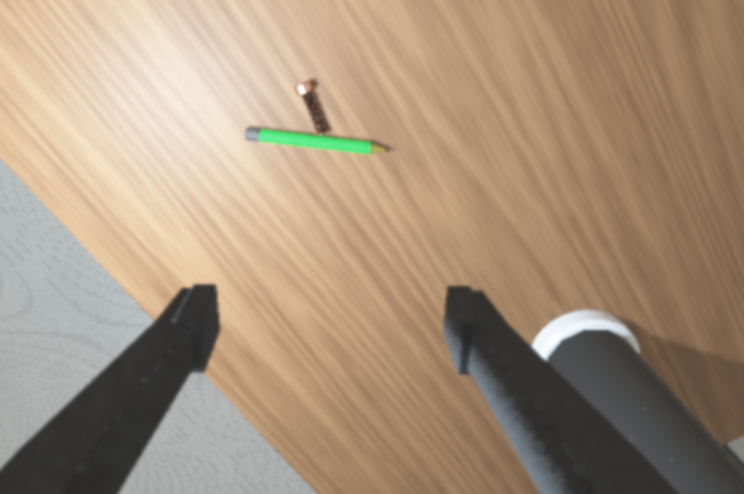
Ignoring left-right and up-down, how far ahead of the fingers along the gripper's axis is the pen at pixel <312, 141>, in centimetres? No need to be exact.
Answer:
The pen at pixel <312, 141> is 27 centimetres ahead.
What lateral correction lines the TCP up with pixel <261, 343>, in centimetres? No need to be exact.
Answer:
7 centimetres left, roughly.
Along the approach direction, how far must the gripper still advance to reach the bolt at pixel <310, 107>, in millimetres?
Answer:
275 millimetres in the pointing direction.
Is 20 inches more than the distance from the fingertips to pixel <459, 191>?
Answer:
yes
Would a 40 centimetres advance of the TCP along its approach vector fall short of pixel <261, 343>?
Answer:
no
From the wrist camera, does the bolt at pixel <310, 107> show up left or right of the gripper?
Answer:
The answer is left.
